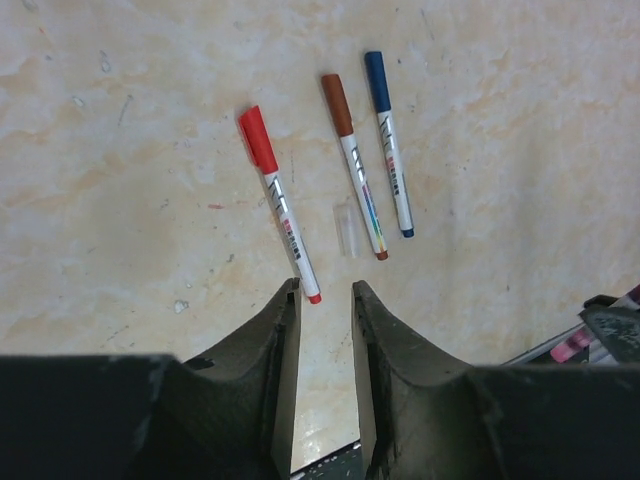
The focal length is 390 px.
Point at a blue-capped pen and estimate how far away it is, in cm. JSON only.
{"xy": [374, 62], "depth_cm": 27.2}
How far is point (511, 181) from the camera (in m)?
0.37
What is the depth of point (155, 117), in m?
0.22
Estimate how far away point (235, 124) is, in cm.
24.5
